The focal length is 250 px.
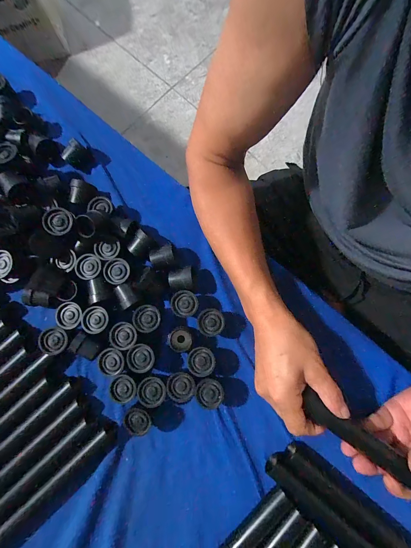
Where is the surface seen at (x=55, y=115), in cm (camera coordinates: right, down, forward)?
(-23.6, -24.9, 39.1)

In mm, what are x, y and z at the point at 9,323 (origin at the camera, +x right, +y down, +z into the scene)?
(-271, 69, 344)

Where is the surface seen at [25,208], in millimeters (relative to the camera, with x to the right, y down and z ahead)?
(-243, -88, 336)

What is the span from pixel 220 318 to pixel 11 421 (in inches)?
11.75

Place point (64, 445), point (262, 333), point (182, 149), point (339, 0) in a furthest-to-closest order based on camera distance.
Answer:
point (182, 149)
point (64, 445)
point (262, 333)
point (339, 0)

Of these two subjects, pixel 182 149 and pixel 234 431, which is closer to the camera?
pixel 234 431

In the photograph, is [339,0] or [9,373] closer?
[339,0]

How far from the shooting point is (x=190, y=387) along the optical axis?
0.31 m

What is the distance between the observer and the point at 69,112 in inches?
15.18

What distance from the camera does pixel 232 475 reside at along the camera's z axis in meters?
0.32

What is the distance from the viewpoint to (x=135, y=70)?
112.7cm

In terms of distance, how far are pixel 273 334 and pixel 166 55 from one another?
1.45 metres

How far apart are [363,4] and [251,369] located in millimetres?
348

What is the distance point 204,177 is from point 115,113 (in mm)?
1041

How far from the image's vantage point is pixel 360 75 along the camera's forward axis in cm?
17.6

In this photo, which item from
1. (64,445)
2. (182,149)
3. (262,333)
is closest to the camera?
(262,333)

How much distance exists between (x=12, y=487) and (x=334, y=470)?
398 millimetres

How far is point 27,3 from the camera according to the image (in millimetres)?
880

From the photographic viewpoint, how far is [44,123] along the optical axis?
384 millimetres

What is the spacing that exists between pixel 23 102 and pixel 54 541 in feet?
2.01

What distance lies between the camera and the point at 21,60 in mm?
399

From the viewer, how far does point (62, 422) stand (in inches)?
12.52
